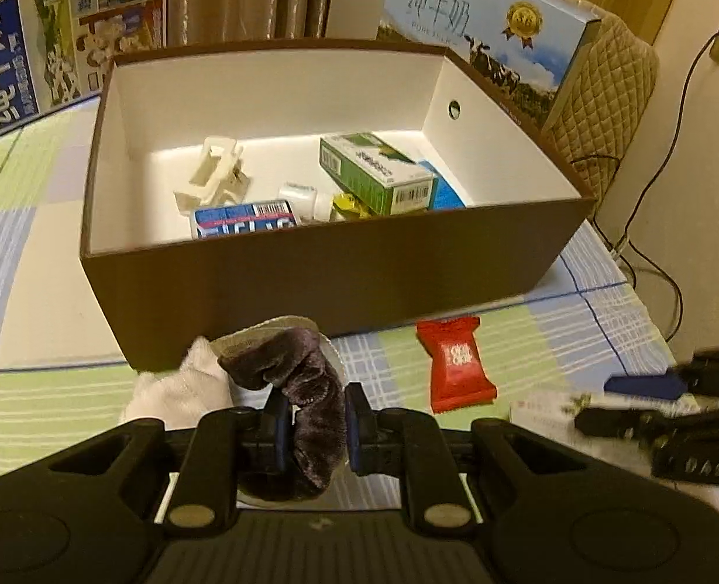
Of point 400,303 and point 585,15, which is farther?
point 585,15

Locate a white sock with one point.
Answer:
(182, 389)

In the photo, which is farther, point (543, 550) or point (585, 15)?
point (585, 15)

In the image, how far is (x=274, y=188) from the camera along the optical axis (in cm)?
39.1

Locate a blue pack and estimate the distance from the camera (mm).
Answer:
[244, 219], 317 mm

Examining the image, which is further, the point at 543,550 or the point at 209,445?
the point at 209,445

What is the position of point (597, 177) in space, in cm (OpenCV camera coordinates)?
(54.3, -25.4, 85.9)

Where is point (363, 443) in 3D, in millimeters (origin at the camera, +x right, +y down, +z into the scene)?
(1, 35, 97)

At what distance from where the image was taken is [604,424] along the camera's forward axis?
214 millimetres

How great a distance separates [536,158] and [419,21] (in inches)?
12.29

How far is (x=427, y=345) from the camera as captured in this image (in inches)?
12.42

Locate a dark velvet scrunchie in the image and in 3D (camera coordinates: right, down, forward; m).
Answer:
(299, 383), at (-0.018, 0.028, 0.133)

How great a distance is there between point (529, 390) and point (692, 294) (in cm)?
68.8

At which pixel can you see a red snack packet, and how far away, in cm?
[457,365], 29.6 cm

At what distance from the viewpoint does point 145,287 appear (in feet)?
0.657

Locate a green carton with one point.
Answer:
(378, 172)

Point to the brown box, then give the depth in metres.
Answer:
(332, 266), 0.240 metres

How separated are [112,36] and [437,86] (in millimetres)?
390

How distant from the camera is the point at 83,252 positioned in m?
0.172

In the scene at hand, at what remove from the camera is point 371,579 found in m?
0.048

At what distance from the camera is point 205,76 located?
348 mm

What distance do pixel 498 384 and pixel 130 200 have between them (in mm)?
343

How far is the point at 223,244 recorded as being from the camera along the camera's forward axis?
196 mm
